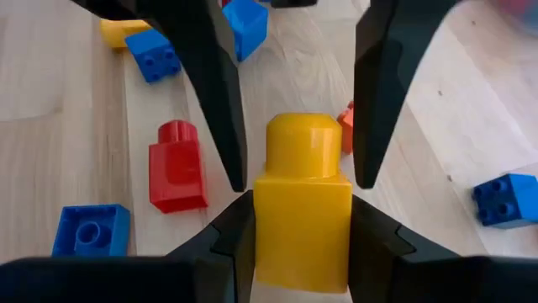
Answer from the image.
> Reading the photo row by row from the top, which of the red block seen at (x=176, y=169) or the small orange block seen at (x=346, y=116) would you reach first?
The small orange block
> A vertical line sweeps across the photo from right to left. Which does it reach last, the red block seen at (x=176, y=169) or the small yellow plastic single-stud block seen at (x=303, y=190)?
The red block
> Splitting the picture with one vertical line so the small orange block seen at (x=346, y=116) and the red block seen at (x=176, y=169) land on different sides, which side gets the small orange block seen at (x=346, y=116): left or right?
Right
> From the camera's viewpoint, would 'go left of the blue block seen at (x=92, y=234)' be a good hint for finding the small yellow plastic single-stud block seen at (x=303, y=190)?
No
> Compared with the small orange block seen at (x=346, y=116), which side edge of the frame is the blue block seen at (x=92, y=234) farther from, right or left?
Right
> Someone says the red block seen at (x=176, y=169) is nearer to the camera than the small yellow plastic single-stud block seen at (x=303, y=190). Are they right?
No
